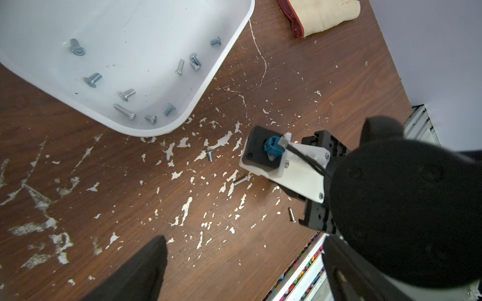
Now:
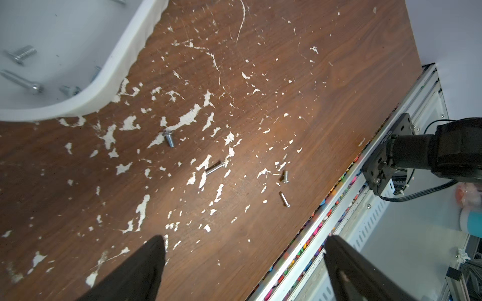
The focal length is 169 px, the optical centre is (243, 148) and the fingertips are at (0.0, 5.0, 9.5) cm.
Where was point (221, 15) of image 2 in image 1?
[249, 69]
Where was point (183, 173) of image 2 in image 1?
[217, 182]
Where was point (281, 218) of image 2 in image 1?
[292, 229]
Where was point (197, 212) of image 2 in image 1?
[225, 216]
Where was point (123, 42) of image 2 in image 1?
[199, 92]
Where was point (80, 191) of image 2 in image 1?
[147, 189]
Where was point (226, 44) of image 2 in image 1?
[252, 88]
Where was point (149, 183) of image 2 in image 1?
[193, 188]
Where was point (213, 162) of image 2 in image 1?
[239, 176]
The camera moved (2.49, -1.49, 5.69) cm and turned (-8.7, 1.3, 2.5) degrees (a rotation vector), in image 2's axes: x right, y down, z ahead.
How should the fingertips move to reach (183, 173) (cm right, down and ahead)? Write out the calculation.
In image 1: (217, 182)
Lens distortion: small
Corrected for the turn = (217, 182) rotated by (8.7, -1.3, -2.5) degrees = (215, 157)
Disparity in x = 215 − 183 = 32 px
Pixels from centre = 215 − 243 = -28 px
Depth = (focal length × move right − pixels from centre × move ahead) ÷ disparity = (169 × 2.49 − (-28) × 5.69) ÷ 32 = (420.81 − (-159.32)) ÷ 32 = 580.13 ÷ 32 = 18.1 cm
Right of the camera ≈ -6.3 cm
Down from the camera ≈ 2.5 cm
Offset = (right, down, depth) − fingertips = (-6.3, 2.5, 18.1) − (0.0, 5.0, 9.5) = (-6.3, -2.5, 8.6) cm
If I closed now, would that point be between the fingertips? no
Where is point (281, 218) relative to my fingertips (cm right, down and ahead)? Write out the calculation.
In image 1: (292, 229)
Lens distortion: small
Corrected for the turn = (292, 229) rotated by (8.7, -1.3, -2.5) degrees = (288, 197)
Disparity in y = 197 − 218 = -21 px
Pixels from centre = 197 − 148 = 49 px
Depth = (focal length × move down − pixels from centre × move ahead) ÷ disparity = (169 × (-1.49) − 49 × 5.69) ÷ (-21) = (-251.81 − 278.81) ÷ (-21) = -530.62 ÷ (-21) = 25.3 cm
Right of the camera ≈ 5.8 cm
Down from the camera ≈ 9.8 cm
Offset = (right, down, depth) − fingertips = (5.8, 9.8, 25.3) − (0.0, 5.0, 9.5) = (5.8, 4.8, 15.8) cm
If I closed now, would that point be between the fingertips? no
